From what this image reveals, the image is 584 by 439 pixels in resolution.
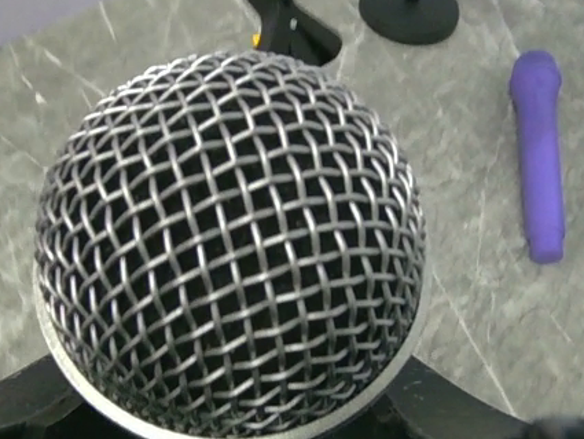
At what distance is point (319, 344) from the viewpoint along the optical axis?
0.074 meters

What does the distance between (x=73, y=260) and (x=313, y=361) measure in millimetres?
33

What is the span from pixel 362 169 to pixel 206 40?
59.9 cm

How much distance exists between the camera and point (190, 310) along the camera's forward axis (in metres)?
0.071

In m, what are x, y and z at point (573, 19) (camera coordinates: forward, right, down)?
(0.716, 0.335, -0.237)

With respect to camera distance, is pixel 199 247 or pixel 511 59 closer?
pixel 199 247

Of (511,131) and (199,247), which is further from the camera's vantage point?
(511,131)

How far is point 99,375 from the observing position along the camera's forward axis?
7.5 centimetres

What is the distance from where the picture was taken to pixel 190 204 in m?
0.072

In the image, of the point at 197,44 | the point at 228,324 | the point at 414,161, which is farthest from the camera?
the point at 197,44

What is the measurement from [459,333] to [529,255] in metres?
0.106

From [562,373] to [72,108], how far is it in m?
0.494

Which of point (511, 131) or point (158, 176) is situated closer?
point (158, 176)

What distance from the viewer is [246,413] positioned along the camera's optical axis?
7.6 cm

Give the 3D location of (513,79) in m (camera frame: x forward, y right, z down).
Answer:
(0.614, 0.226, -0.143)

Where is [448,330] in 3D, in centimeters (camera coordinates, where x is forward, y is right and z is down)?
(47.7, 12.5, 8.9)

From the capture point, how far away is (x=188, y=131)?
7.6cm

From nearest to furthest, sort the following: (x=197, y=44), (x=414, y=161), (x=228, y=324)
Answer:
1. (x=228, y=324)
2. (x=414, y=161)
3. (x=197, y=44)

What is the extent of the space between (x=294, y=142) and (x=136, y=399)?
3.9 cm

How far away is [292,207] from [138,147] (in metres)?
0.021

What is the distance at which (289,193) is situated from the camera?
73 mm

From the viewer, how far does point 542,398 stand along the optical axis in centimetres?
45.4

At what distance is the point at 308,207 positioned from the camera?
0.073 meters
